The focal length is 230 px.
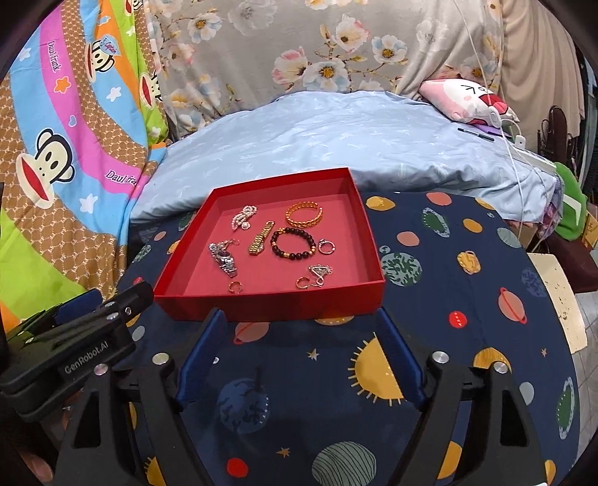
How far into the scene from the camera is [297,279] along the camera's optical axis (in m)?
0.266

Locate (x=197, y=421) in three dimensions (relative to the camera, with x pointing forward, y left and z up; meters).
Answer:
(0.155, 0.095, -0.157)

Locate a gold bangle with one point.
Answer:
(304, 218)

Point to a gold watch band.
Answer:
[261, 242]

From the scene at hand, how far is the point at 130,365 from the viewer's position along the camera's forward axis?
0.201 metres

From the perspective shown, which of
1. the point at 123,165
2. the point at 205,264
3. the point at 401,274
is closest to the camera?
the point at 401,274

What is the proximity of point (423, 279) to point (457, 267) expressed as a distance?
0.174 ft

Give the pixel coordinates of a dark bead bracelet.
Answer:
[293, 243]

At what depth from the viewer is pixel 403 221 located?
31.0 cm

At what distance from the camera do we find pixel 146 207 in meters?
0.427

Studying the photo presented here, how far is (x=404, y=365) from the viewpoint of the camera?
7.6 centimetres

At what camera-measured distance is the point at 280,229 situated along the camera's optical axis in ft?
1.094

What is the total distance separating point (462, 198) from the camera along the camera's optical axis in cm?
33.8

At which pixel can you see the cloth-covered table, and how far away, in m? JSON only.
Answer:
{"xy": [467, 299], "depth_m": 0.200}

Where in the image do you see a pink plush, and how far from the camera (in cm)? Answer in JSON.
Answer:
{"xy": [467, 101], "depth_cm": 56.9}

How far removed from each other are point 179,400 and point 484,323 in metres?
0.259

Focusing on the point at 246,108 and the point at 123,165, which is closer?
the point at 123,165

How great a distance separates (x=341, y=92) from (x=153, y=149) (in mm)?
877

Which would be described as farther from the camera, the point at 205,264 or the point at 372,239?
the point at 205,264

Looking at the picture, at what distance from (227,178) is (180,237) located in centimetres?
15.3

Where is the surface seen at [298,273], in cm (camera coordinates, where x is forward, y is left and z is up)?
(27.4, 0.3, -2.5)

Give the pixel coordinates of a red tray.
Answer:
(368, 239)

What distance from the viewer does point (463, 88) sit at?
1.910 ft
